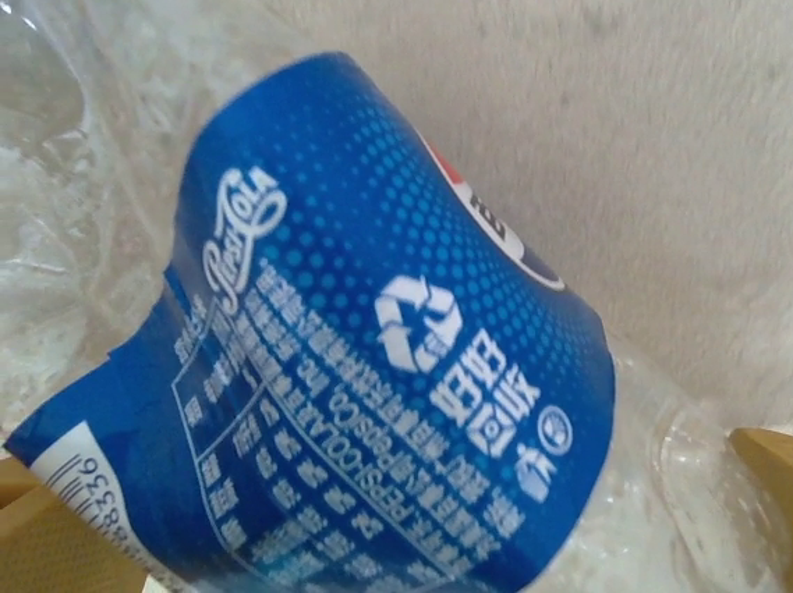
Am I, at my fingertips, closer than 65 millimetres to the blue Pepsi label at (357,398)?
(A) No (B) Yes
B
